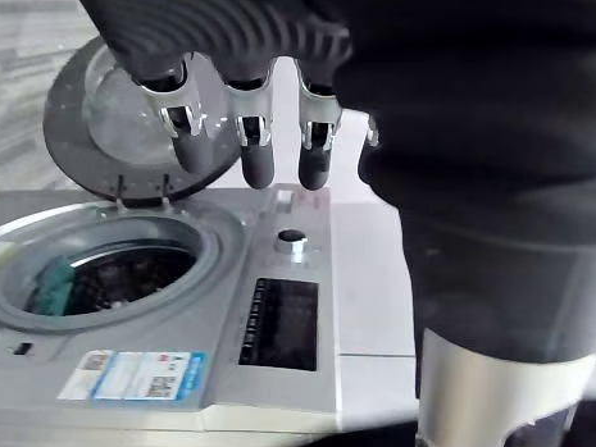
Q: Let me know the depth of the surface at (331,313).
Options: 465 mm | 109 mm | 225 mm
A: 465 mm
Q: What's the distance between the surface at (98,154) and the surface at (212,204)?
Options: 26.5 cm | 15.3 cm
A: 26.5 cm
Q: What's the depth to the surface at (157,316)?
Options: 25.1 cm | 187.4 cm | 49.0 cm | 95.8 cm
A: 49.0 cm
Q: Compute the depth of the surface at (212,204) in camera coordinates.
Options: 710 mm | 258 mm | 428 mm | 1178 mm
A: 710 mm
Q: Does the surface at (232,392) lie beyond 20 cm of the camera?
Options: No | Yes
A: Yes
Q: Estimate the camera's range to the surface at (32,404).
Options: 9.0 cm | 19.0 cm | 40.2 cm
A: 40.2 cm
